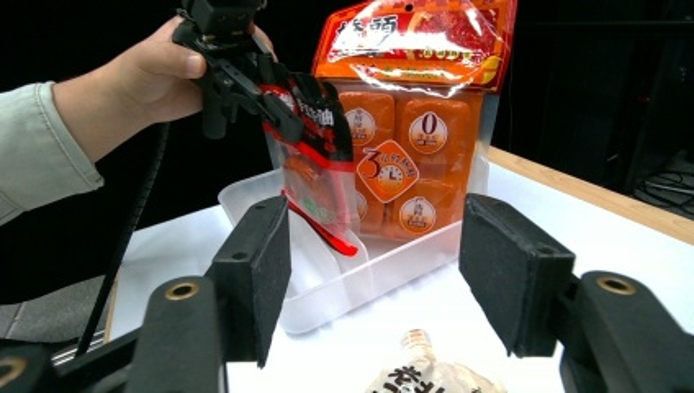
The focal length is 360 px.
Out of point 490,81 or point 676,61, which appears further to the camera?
point 676,61

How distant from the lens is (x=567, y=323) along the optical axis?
0.07 m

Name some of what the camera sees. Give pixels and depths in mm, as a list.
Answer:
- dark red sauce pouch (316, 154): 265 mm

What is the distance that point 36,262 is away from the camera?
1146 millimetres

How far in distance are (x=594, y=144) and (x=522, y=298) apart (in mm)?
1674

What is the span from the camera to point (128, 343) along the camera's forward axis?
2.51 inches

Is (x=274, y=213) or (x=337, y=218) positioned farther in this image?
(x=337, y=218)

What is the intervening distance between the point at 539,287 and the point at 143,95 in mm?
349

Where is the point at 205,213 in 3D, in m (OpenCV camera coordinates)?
(-0.198, 0.024, 0.499)

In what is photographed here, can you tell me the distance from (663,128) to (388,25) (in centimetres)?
159.3

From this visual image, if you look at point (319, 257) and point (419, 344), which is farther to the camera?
point (319, 257)

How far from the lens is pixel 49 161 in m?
0.31

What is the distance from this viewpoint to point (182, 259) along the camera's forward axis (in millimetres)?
412

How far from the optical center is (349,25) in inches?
13.95

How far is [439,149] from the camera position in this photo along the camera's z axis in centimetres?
33.0

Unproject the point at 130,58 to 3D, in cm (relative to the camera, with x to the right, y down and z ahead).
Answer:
(-18.1, -11.6, 29.5)

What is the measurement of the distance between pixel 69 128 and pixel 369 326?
315 millimetres

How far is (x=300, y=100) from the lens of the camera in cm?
25.7
